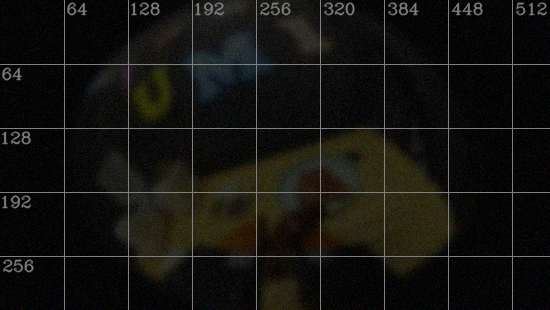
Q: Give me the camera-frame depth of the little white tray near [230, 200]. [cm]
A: 37.7 cm.
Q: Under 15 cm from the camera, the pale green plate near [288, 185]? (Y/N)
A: N.
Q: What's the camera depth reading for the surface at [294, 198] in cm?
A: 30.0 cm.
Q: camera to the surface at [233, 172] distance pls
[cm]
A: 54.0 cm.
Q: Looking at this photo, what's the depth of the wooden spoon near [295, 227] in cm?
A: 7.4 cm.
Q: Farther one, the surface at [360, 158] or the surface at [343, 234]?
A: The surface at [360, 158].
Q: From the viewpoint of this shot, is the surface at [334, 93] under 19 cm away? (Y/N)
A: N.
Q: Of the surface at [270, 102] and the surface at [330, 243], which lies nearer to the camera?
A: The surface at [330, 243].
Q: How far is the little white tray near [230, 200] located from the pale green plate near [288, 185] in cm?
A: 18.4 cm.
